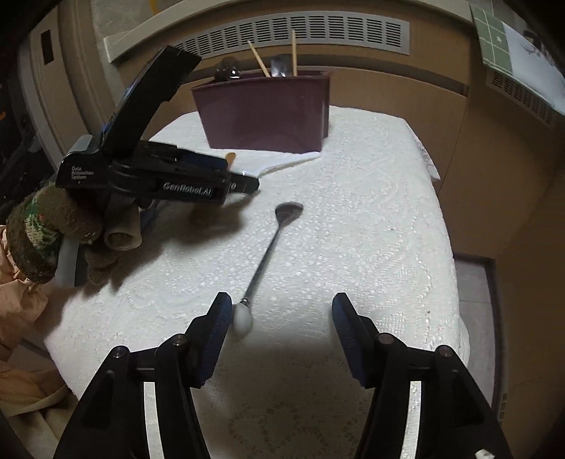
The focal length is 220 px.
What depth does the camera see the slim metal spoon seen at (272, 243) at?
Roughly 18.1 cm.
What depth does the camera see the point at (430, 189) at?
Roughly 20.7 cm.
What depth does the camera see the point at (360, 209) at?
Roughly 19.6 cm.
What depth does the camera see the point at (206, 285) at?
Roughly 16.1 cm.
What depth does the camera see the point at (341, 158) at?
Roughly 25.6 cm.
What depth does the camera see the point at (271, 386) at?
Roughly 11.1 cm.
